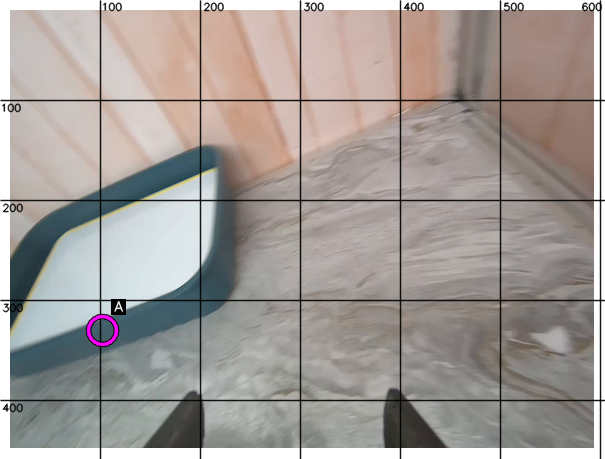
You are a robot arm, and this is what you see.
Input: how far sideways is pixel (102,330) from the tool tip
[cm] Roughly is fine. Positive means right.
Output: -20
